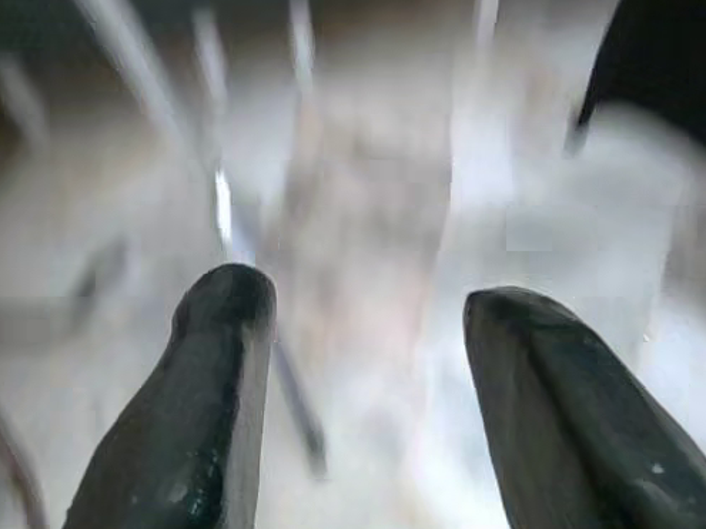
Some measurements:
[request] Estimate how far the surface at <615, 275> lies from the surface at <328, 442> in the physical scene. Give it in centimetres.
[reply] approximately 52.4 cm
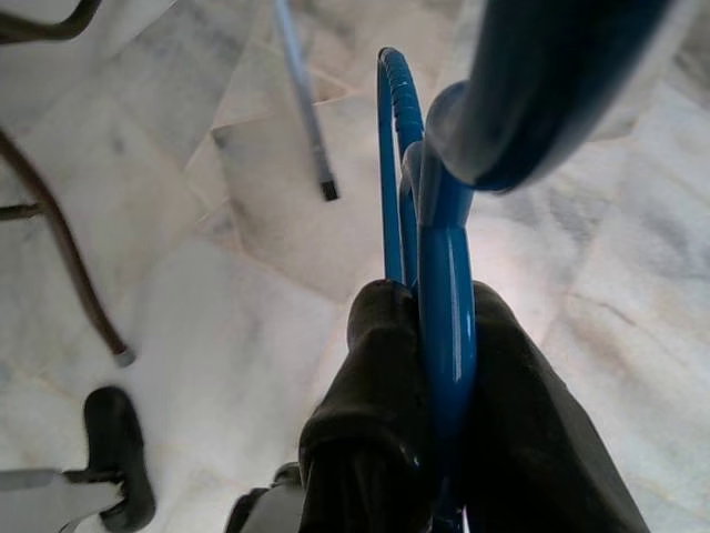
[request] Estimate how far the surface at <361, 176> lies from the surface at <212, 80> in the physical scene. Give it in centimetres.
[reply] approximately 29.1 cm
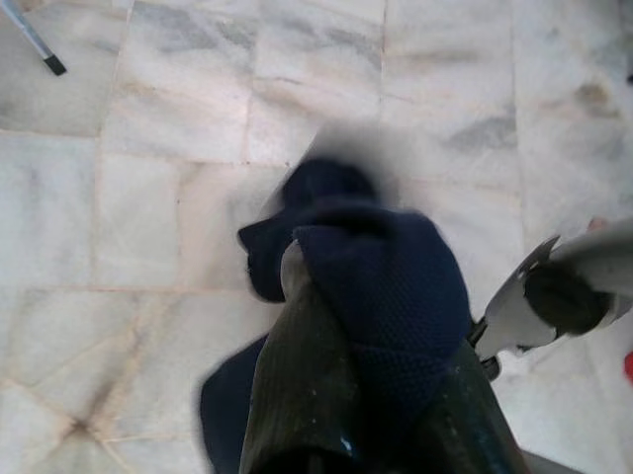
[request] Estimate how far the surface at <540, 229> lies from the surface at <31, 135> in the physical scene. Give it in centimetres.
[reply] approximately 105.3 cm
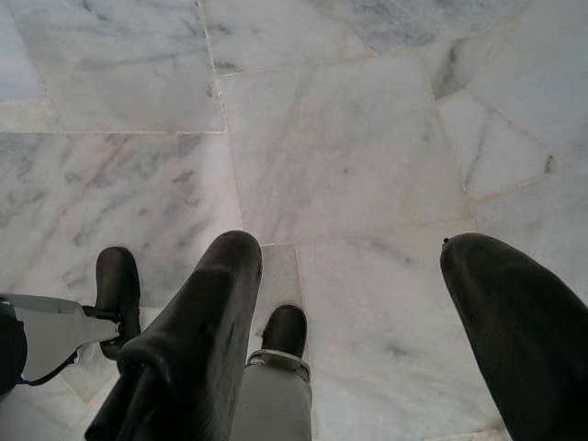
[request] Estimate how far the surface at <555, 161> lies from the surface at <201, 132> in the physical scene. Give it in centimetres.
[reply] approximately 64.6 cm
